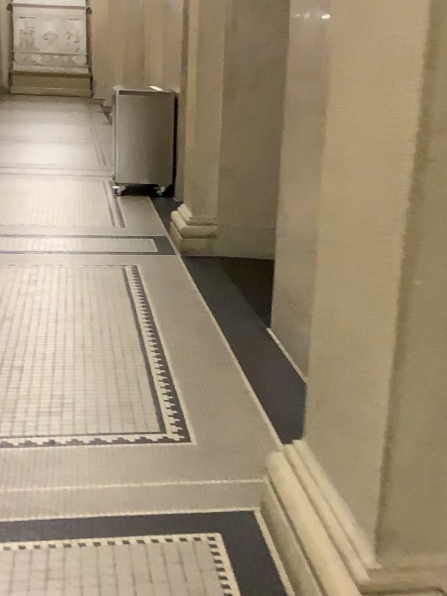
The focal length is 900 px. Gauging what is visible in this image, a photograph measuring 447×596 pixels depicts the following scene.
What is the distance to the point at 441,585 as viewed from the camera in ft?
6.23

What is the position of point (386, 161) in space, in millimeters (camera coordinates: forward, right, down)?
(2026, 366, -307)

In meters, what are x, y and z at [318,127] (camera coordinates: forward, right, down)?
(3.98, 0.42, -0.75)

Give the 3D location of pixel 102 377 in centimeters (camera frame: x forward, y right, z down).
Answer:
(372, -51, 33)

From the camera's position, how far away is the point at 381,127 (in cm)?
203

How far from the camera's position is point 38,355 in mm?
3935

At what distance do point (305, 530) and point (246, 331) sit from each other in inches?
85.7

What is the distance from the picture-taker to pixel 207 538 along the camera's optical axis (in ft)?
8.23

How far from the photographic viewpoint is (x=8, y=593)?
7.20 feet

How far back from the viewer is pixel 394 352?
1834 millimetres

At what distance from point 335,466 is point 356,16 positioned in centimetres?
107

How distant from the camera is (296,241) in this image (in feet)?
13.7

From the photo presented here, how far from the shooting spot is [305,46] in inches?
161

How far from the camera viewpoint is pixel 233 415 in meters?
3.38
